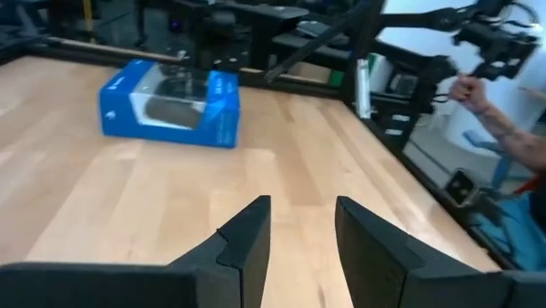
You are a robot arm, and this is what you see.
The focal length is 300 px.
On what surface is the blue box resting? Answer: On the wooden tabletop.
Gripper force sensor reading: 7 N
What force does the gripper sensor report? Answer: The gripper sensor reports a force of 7 N.
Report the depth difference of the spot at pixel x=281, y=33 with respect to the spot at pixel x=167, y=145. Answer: The spot at pixel x=281, y=33 sits deeper in the scene than the spot at pixel x=167, y=145, by 0.675 m.
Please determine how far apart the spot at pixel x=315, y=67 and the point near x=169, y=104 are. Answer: Taking depth into account, the spot at pixel x=315, y=67 and the point near x=169, y=104 are 0.698 m apart.
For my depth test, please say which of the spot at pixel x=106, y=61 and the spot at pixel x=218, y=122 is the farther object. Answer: In this photo, of the spot at pixel x=106, y=61 and the spot at pixel x=218, y=122, the more distant one is the spot at pixel x=106, y=61.
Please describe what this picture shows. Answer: The picture shows a light wooden tabletop seen past two dark gripper fingers, with a blue box that has a clear window towards the back and a person's arm beside black equipment on the right.
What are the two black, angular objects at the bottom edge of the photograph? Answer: The gripper's fingers.
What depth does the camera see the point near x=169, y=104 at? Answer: The distance from the camera to the point near x=169, y=104 is 0.403 m.
